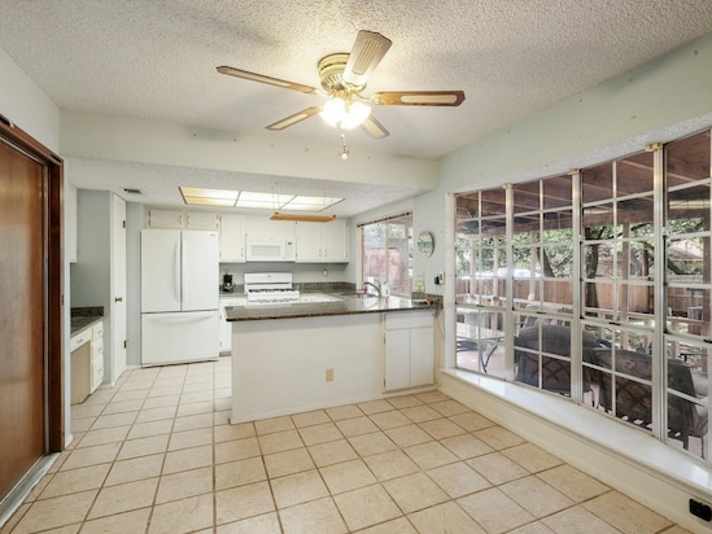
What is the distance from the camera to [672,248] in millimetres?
2044

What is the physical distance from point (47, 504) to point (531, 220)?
3.70m

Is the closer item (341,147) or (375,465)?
(375,465)

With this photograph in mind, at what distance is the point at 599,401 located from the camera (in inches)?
98.9

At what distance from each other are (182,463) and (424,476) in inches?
62.5

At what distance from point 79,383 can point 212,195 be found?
2.25 metres

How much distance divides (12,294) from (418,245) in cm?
326

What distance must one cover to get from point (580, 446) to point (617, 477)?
246 millimetres

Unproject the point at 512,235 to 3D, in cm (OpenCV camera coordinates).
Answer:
(138, -28, 310)

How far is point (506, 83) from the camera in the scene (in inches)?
84.7

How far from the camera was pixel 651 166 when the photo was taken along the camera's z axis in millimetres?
2192

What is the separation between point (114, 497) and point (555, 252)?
10.9 feet

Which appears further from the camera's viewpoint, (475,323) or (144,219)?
(144,219)

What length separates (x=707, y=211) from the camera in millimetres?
1862

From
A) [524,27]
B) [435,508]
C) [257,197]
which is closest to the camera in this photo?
[524,27]

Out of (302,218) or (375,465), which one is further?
(302,218)

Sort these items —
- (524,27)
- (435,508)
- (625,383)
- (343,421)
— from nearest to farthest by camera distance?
(524,27) → (435,508) → (625,383) → (343,421)

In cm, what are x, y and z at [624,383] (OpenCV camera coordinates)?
(180, 78, 234)

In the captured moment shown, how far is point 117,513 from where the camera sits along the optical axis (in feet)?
6.37

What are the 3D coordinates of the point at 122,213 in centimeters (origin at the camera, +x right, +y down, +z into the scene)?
(-272, -63, 430)

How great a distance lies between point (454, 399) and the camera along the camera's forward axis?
343 centimetres

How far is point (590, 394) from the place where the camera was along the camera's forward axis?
8.64ft

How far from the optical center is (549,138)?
2.47 m
